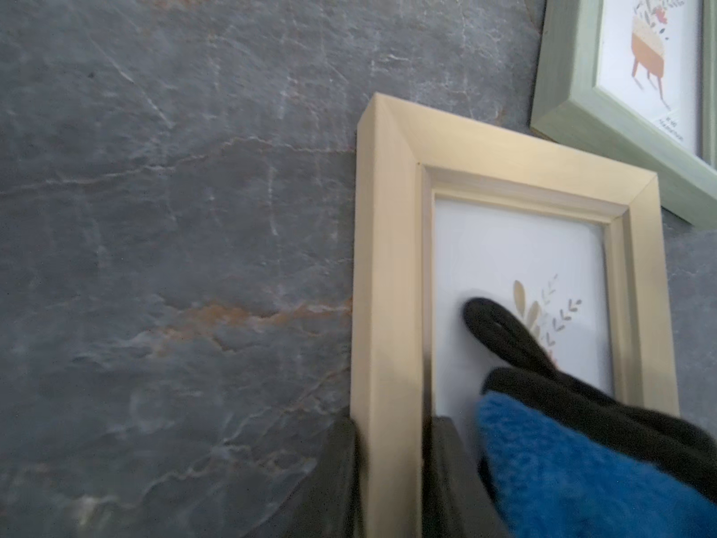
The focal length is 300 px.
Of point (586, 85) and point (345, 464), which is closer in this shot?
point (345, 464)

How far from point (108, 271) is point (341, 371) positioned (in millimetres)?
72

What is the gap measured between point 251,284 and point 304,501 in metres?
0.06

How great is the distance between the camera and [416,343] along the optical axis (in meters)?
0.10

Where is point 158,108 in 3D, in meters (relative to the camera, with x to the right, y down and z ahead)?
(-0.059, -0.045, 0.094)

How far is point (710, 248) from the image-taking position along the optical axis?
170 mm

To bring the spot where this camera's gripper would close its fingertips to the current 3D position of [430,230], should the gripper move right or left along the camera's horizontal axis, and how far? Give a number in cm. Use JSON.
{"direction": "right", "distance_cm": 1.9}

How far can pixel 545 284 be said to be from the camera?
12.6 cm

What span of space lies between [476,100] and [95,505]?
178 mm

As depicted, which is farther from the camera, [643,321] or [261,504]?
[643,321]

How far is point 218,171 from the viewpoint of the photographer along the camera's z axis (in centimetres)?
9.7

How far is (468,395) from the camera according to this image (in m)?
0.11

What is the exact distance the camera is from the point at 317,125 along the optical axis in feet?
0.35

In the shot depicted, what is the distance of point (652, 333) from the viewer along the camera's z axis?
0.439 feet

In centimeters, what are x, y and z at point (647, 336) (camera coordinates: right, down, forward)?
(13.7, 3.0, 13.3)

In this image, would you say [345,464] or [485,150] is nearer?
[345,464]

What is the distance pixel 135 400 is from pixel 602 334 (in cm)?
18.1

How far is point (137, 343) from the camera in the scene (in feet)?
0.29

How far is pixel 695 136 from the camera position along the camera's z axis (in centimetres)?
16.2

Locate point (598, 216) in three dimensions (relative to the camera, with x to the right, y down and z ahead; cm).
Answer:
(11.6, -2.4, 13.6)

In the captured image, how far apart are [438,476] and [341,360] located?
44 millimetres

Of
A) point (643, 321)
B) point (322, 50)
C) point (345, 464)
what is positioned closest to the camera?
point (345, 464)

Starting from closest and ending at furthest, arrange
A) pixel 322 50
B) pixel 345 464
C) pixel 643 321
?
1. pixel 345 464
2. pixel 322 50
3. pixel 643 321

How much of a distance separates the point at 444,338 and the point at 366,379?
0.116ft

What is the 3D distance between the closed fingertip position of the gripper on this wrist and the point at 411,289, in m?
0.04

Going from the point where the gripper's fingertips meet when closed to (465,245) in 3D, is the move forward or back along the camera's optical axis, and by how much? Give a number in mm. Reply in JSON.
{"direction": "forward", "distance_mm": 20}

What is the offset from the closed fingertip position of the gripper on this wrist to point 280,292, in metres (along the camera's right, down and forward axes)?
(-0.032, -0.042, 0.003)
